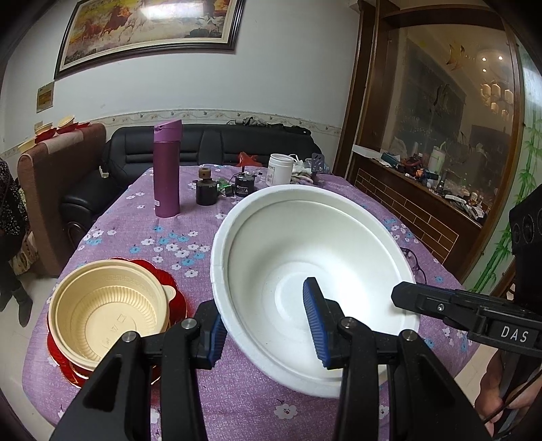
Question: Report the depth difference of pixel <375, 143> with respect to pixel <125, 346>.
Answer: approx. 1.45 metres

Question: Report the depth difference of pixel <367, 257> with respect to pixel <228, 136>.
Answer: approx. -1.35 metres

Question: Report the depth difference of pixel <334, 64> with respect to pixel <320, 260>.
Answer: approx. 1.34 metres

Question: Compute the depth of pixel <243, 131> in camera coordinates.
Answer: approx. 1.55 metres

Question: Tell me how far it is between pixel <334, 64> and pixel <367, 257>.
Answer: approx. 2.19 metres

